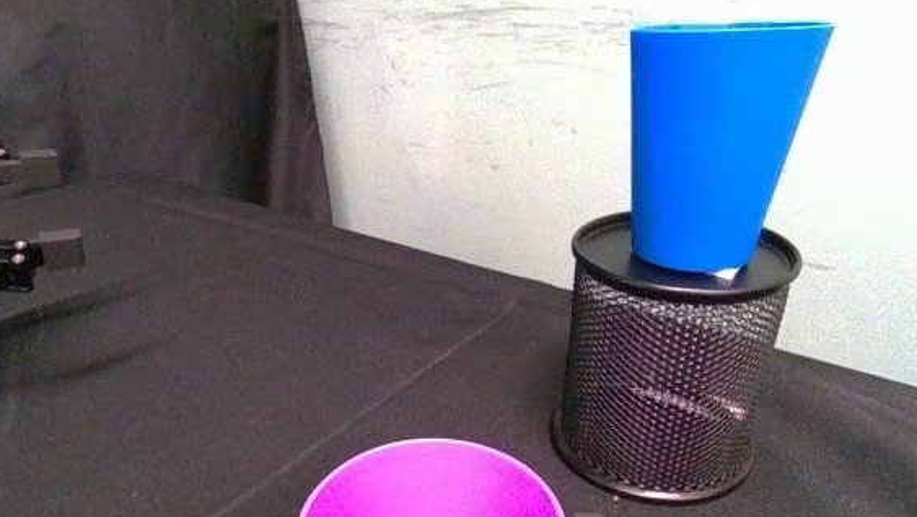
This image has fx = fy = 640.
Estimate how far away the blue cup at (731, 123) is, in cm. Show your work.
Physical size ≈ 8.3 cm
Edges: (731, 25), (733, 267)
Size in pixels = sqrt((733 - 731)^2 + (267 - 25)^2) = 242 px
Distance = focal length * physical size / size in pixels = 640 * 8.3 / 242 = 22.0 cm
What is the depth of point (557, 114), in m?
0.691
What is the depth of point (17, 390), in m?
0.363
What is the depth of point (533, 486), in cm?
15.2
